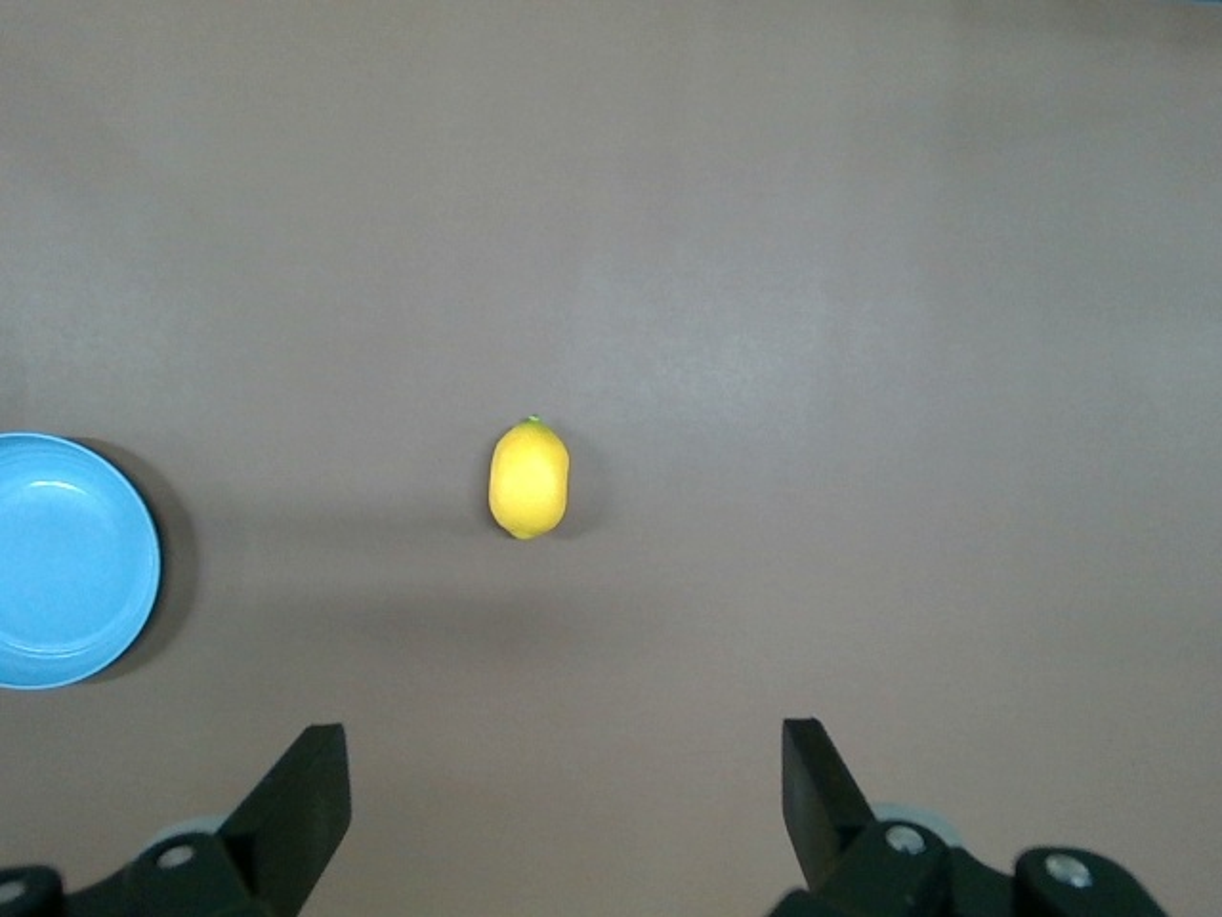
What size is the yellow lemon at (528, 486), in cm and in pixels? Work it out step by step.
Physical size ≈ 8.9 cm
Edges: (528, 419), (528, 539)
Apparent size = 539 - 419 = 120 px
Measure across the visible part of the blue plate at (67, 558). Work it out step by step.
Physical size ≈ 18.0 cm
Edges: (82, 446), (82, 681)
Apparent size = 681 - 446 = 235 px
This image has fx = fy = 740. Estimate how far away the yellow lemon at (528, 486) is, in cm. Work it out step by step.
Depth = focal length * physical size / apparent size = 740 * 8.9 / 120 = 54.9 cm
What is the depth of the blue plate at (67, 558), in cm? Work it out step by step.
Depth = focal length * physical size / apparent size = 740 * 18.0 / 235 = 56.7 cm
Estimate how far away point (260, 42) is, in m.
0.571
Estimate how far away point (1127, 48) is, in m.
0.592
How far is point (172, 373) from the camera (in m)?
0.578
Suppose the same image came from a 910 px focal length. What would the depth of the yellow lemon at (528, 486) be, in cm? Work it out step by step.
Depth = focal length * physical size / apparent size = 910 * 8.9 / 120 = 67.5 cm
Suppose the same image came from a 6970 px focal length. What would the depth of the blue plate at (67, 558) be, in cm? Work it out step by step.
Depth = focal length * physical size / apparent size = 6970 * 18.0 / 235 = 533.9 cm
